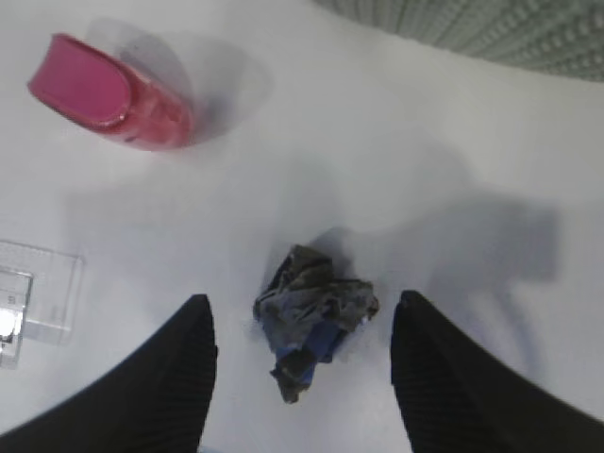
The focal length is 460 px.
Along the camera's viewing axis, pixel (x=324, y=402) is 0.144 meters out.
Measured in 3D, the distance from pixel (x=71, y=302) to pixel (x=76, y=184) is 0.038 meters.
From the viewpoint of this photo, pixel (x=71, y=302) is 0.150 meters away.
